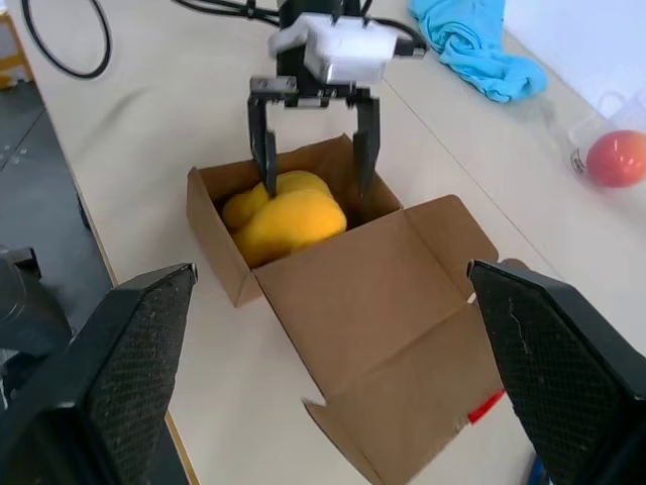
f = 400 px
nearer of the spot at pixel (589,158) and the spot at pixel (414,291): The spot at pixel (414,291)
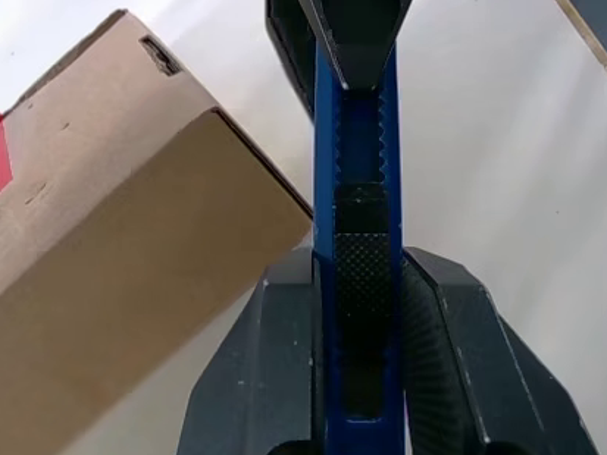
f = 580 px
nearer of the spot at pixel (369,288) and the spot at pixel (144,150): The spot at pixel (369,288)
